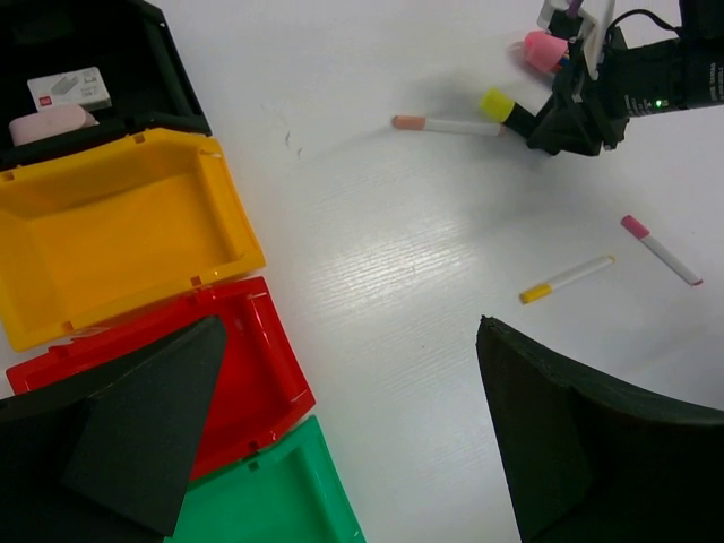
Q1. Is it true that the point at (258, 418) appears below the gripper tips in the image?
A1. yes

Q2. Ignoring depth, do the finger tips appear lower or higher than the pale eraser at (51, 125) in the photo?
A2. lower

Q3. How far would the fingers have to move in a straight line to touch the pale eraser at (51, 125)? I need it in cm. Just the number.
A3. 34

